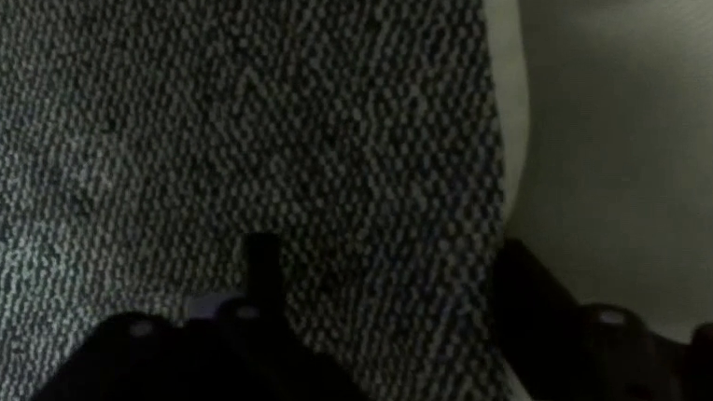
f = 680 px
please estimate depth for the point at [375, 386]
[cm] Format: JSON
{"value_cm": 17.4}
Find the distance between the towel located at [40, 140] and the camera. [cm] Format: JSON
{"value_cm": 18.2}
Guess how far the point at [306, 334] is from the lens. [cm] Format: JSON
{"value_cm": 17.5}
Now determine: the point at [59, 391] or the point at [74, 36], which is farther from the camera? Format: JSON
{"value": "point at [74, 36]"}
Length of the straight line joining the towel located at [40, 140] and the point at [59, 391]? [cm] Format: JSON
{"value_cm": 10.7}
